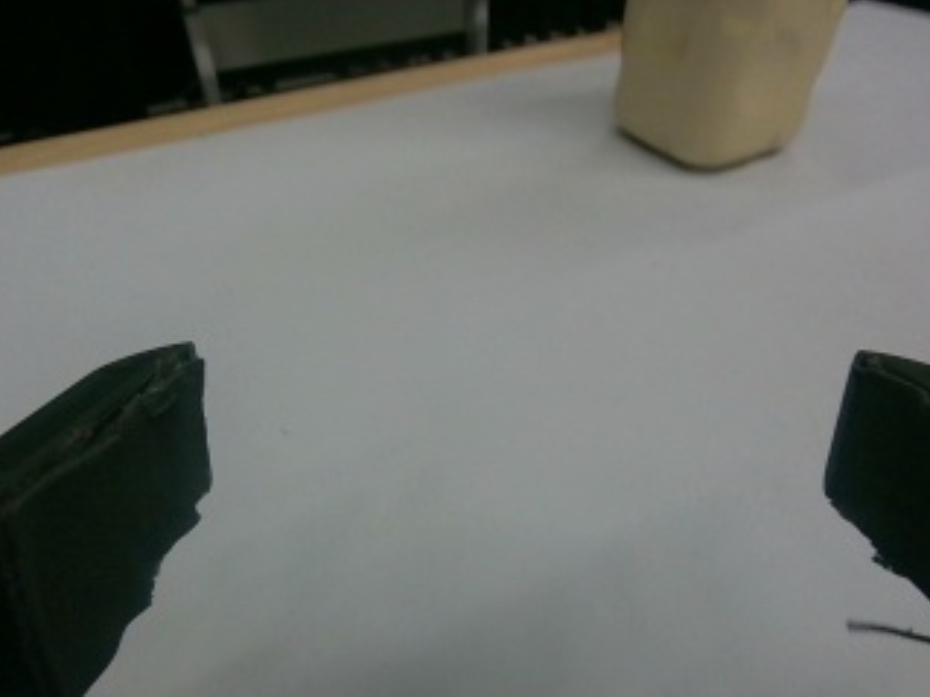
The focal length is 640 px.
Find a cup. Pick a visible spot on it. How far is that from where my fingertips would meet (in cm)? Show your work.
Where the fingertips would meet: pixel (511, 390), depth ~ 11.4 cm
Cup: pixel (724, 77), depth ~ 29.4 cm
Ahead = object depth - fingertip depth = 29.4 - 11.4 = 18.0 cm
Right of the fingertips ~ 11.5 cm
Down from the fingertips ~ -13.4 cm
Straight-line distance = sqrt(ahead**2 + right**2 + down**2) = sqrt(18.0**2 + 11.5**2 + (-13.4)**2) = 25.2 cm
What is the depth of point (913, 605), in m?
0.159
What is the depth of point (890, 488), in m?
0.079
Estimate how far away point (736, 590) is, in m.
0.162
